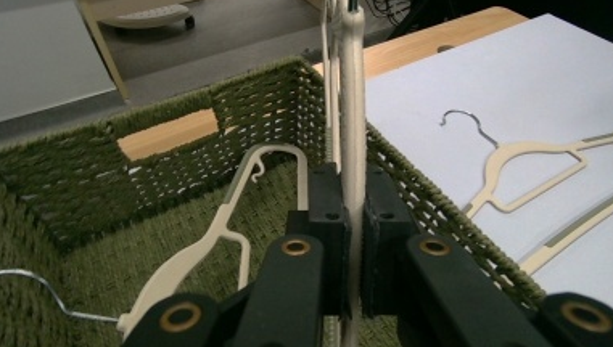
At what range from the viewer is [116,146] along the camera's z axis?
0.913ft

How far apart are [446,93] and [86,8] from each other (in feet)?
3.96

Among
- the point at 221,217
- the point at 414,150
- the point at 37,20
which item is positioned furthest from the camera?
the point at 37,20

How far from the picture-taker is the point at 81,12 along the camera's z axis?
3.725ft

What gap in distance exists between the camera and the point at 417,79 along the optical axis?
0.51 metres

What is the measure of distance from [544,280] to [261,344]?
35.5 cm

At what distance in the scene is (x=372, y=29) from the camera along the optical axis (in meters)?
1.81

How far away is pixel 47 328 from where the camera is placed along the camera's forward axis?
9.03 inches

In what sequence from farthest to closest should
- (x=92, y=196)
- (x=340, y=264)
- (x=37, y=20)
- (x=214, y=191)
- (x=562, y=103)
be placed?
(x=37, y=20) > (x=562, y=103) > (x=214, y=191) > (x=92, y=196) > (x=340, y=264)

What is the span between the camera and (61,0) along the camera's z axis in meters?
1.07

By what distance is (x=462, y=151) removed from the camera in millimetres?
419

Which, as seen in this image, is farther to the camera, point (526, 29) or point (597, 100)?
point (526, 29)

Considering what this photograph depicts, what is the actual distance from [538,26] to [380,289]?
2.486ft

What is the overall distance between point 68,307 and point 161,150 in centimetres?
19.0

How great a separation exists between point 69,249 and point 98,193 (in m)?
0.07

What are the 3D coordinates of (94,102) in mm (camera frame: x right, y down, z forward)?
(-815, -275, 1338)

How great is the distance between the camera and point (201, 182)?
0.36 m

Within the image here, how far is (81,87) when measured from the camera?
127.6cm

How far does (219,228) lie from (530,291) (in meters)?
0.21

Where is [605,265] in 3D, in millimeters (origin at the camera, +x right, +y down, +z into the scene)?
(284, 88, 326)

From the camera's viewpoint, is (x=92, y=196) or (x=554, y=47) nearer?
(x=92, y=196)

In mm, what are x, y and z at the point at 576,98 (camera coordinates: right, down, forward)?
(391, -108, 496)

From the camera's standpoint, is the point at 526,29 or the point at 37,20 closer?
the point at 526,29
